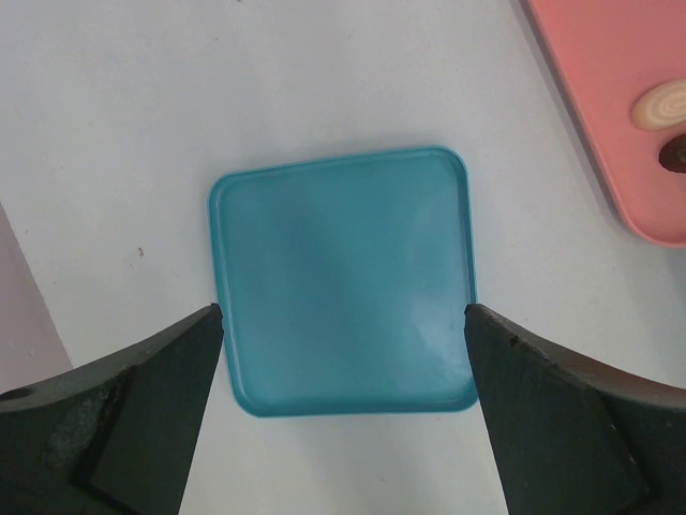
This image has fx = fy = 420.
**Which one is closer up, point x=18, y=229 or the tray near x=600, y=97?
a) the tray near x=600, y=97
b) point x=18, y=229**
a) the tray near x=600, y=97

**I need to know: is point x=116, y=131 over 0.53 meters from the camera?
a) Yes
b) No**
b) No

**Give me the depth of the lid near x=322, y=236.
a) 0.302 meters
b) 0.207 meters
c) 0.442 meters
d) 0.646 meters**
a) 0.302 meters

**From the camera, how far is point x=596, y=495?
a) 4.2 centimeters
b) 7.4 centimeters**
b) 7.4 centimeters

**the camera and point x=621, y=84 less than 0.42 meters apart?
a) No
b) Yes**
b) Yes

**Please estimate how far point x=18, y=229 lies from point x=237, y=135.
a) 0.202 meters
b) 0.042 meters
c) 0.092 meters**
a) 0.202 meters

